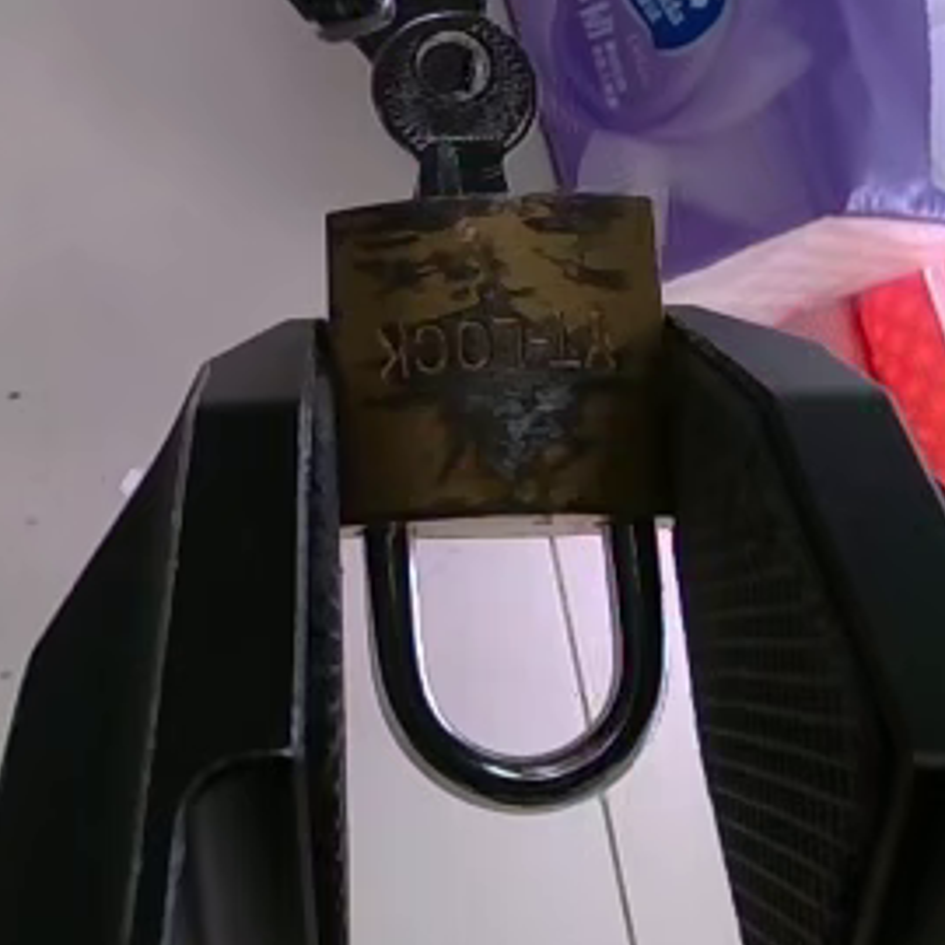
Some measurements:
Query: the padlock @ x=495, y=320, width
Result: 0.022 m
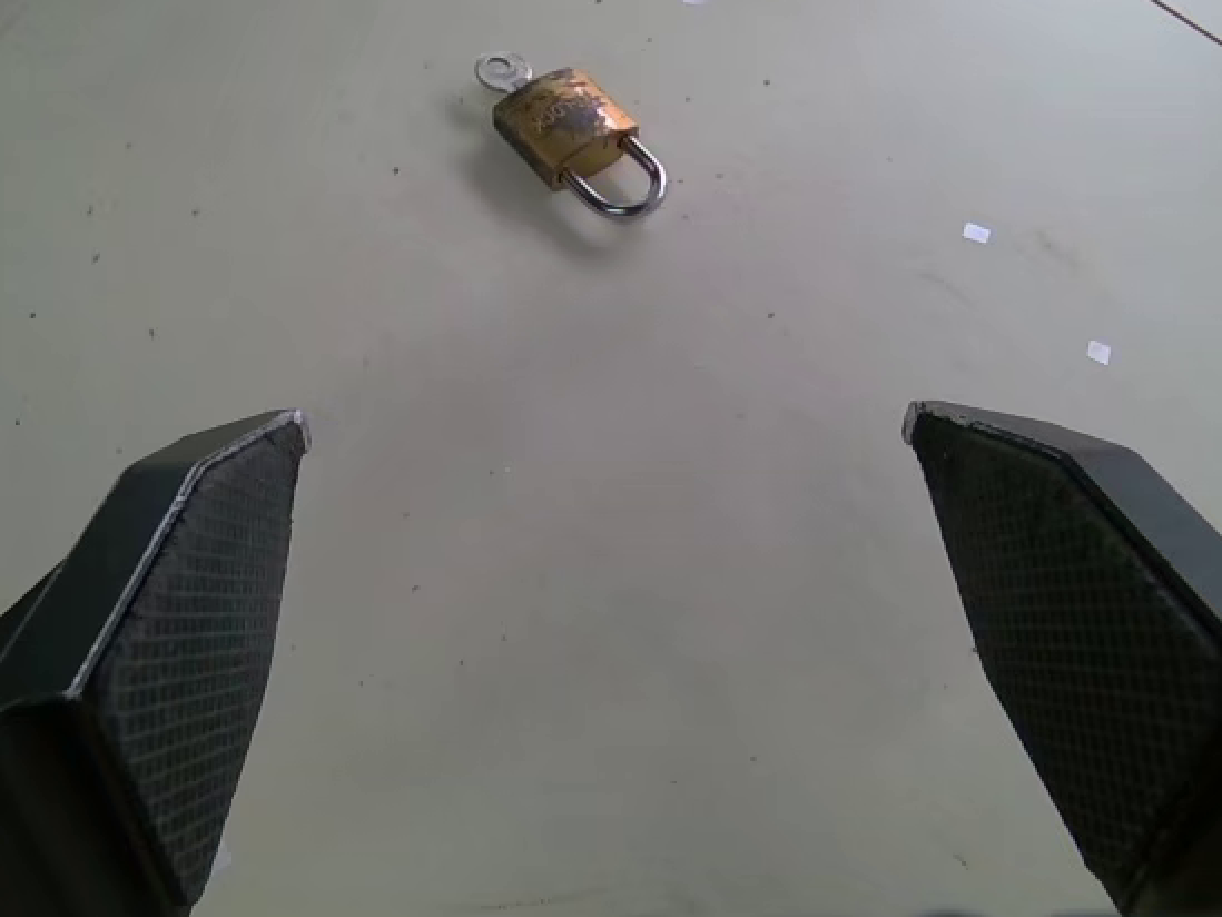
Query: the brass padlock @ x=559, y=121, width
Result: 0.025 m
